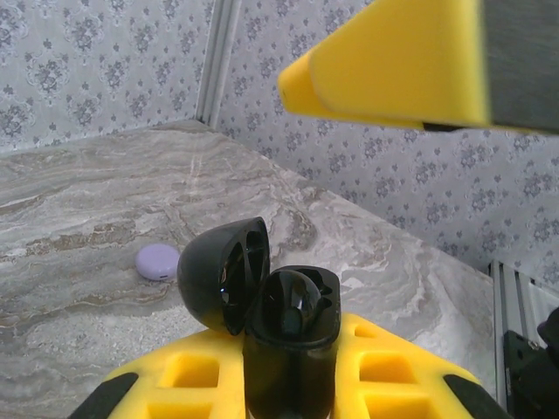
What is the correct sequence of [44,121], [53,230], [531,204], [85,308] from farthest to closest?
[531,204] → [44,121] → [53,230] → [85,308]

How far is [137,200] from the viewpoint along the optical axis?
0.494 meters

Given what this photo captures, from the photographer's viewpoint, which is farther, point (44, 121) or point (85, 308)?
point (44, 121)

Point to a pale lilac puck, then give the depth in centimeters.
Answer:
(157, 260), 38.5 centimeters

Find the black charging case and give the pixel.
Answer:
[288, 341]

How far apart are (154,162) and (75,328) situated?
1.134ft

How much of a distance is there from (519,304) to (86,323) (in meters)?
0.627

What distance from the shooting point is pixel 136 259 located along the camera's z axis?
38.2 centimetres

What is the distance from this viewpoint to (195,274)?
69mm

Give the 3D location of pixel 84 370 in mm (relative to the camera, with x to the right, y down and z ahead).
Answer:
(-167, 134, 284)

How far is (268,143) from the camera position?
2.737ft

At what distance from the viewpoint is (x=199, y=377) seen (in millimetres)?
68

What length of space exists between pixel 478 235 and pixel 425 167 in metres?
0.169

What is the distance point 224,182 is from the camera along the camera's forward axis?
24.07 inches

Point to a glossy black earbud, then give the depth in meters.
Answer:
(292, 302), 0.069 meters

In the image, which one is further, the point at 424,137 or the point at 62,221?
the point at 424,137

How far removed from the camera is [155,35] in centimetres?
65.4

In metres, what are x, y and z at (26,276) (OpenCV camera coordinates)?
(-0.258, 0.067, 0.340)

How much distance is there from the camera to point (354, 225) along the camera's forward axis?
2.026ft
